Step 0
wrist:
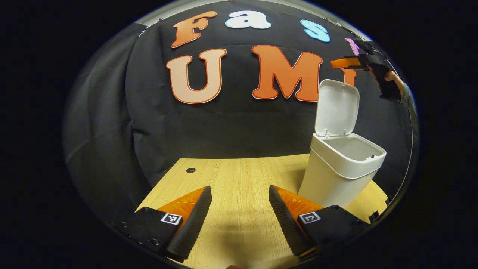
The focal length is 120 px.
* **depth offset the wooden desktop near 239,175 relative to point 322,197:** 359 millimeters
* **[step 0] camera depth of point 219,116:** 557 millimeters
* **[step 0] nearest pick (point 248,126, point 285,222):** point 285,222
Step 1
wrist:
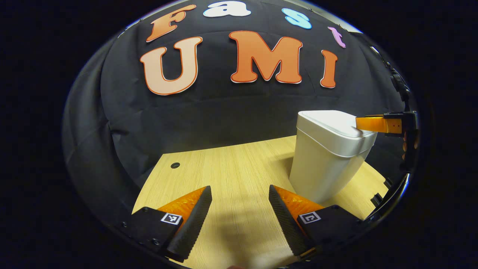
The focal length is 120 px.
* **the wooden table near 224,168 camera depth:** 550 millimeters
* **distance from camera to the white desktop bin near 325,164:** 215 millimeters
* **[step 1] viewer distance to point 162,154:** 618 millimeters
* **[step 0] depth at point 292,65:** 418 millimeters
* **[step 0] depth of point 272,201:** 125 millimeters
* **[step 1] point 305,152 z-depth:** 298 millimeters
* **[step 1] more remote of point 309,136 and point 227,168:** point 227,168
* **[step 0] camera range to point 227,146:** 651 millimeters
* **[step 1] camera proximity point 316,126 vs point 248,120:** point 316,126
